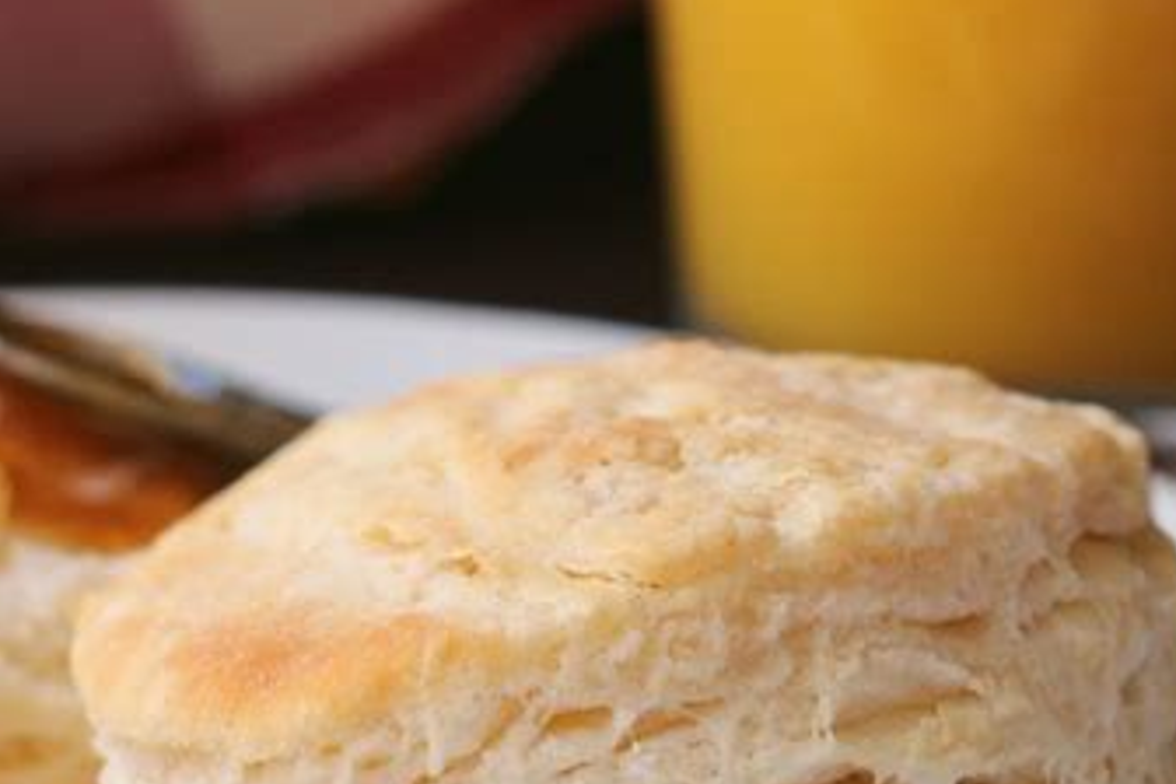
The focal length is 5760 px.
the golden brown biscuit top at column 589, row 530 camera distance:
33 cm.
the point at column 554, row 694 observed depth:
32 cm.
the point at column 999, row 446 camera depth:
34 cm.
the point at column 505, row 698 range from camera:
32 cm.
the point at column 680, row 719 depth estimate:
32 cm.
